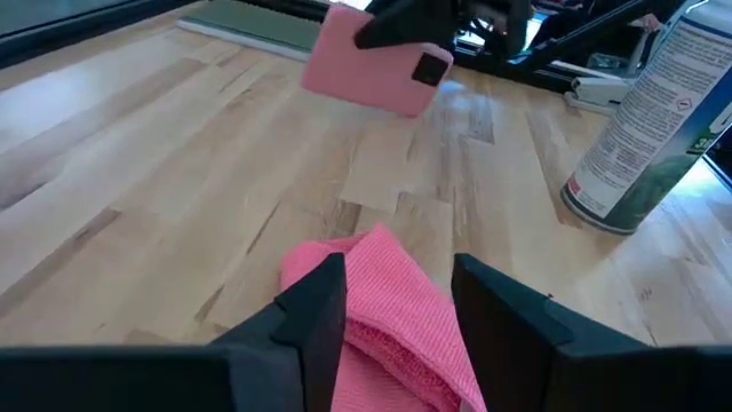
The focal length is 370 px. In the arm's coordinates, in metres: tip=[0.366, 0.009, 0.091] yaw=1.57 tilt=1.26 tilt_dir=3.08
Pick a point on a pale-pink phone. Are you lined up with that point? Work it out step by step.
Pale-pink phone: pixel (368, 63)
Spot straight below the gripper: below the image
Offset right in the image ~ -0.007 m
Offset up in the image ~ 0.243 m
Image right, in the arm's axes = (cos(yaw), sin(yaw)) = (cos(1.57), sin(1.57)) = (0.001, 1.000)
Image up, in the arm's axes = (-sin(yaw), cos(yaw)) = (-1.000, 0.001)
Move = offset right * image right + offset up * image up = -0.007 * (0.001, 1.000) + 0.243 * (-1.000, 0.001) = (-0.243, -0.007) m
New position = tip + move = (0.366, 0.009) + (-0.243, -0.007) = (0.123, 0.002) m
Length of the move = sqrt((-0.243)**2 + (-0.007)**2) = 0.243 m
Lined up (within 0.02 m)? 0.243 >= 0.02, so no
